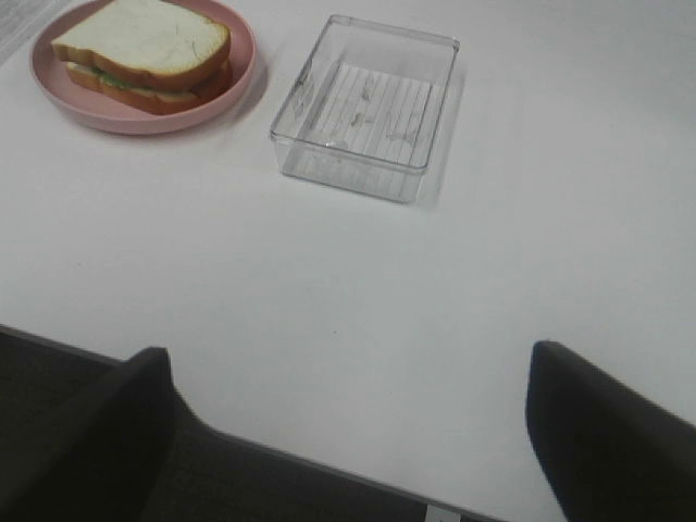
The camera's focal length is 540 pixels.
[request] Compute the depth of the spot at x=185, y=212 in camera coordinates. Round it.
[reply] approx. 18 inches
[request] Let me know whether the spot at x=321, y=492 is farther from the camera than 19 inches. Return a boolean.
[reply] false
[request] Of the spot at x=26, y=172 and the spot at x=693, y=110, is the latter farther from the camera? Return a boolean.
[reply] true
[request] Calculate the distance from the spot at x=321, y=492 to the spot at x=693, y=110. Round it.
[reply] approx. 20 inches
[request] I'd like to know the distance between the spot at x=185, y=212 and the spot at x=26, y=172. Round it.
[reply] approx. 6 inches
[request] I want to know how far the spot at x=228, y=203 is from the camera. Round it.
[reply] approx. 18 inches
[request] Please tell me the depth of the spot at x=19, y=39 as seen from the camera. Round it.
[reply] approx. 22 inches
